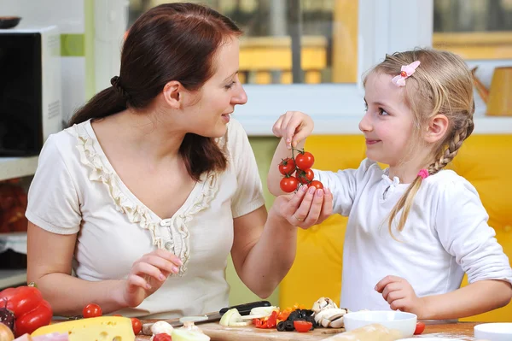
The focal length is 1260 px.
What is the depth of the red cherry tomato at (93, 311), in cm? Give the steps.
Opposite edges: (82, 311), (102, 311)
Actual size: about 3.0 cm
Size in pixels = 102 - 82 = 20 px
Distance from the camera = focal length * actual size / size in pixels = 1260 * 3.0 / 20 = 189.0 cm
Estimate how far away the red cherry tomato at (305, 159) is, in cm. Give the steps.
Opposite edges: (295, 160), (314, 160)
Actual size: about 3.1 cm
Size in pixels = 314 - 295 = 19 px
Distance from the camera = focal length * actual size / size in pixels = 1260 * 3.1 / 19 = 205.6 cm
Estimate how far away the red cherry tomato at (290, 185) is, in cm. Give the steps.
Opposite edges: (279, 184), (299, 184)
Actual size: about 3.0 cm
Size in pixels = 299 - 279 = 20 px
Distance from the camera = focal length * actual size / size in pixels = 1260 * 3.0 / 20 = 189.0 cm
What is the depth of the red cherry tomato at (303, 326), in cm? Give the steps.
Opposite edges: (293, 326), (313, 326)
Actual size: about 2.8 cm
Size in pixels = 313 - 293 = 20 px
Distance from the camera = focal length * actual size / size in pixels = 1260 * 2.8 / 20 = 176.4 cm
